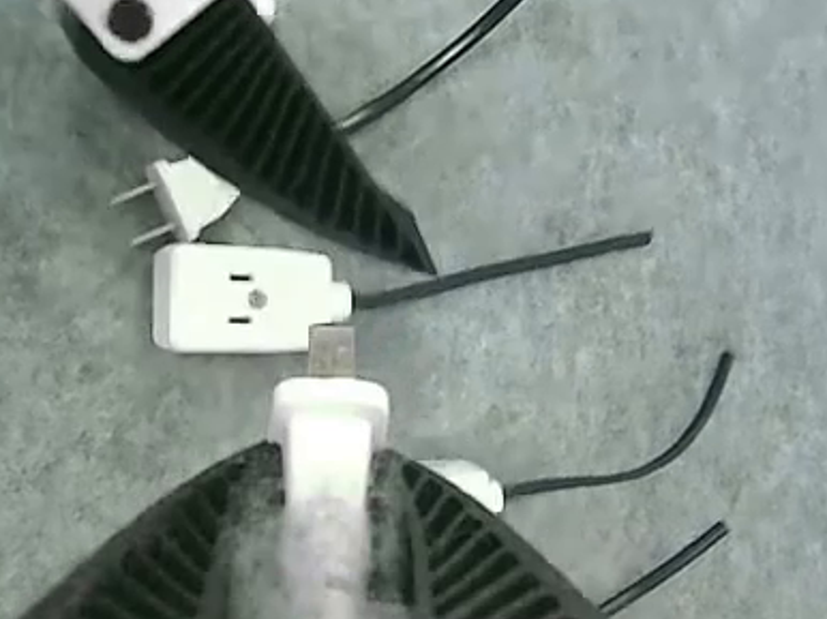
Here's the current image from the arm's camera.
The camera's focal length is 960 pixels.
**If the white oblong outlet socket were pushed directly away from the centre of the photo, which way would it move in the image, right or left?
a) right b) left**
b) left

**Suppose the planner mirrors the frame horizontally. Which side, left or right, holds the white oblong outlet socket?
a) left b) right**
b) right

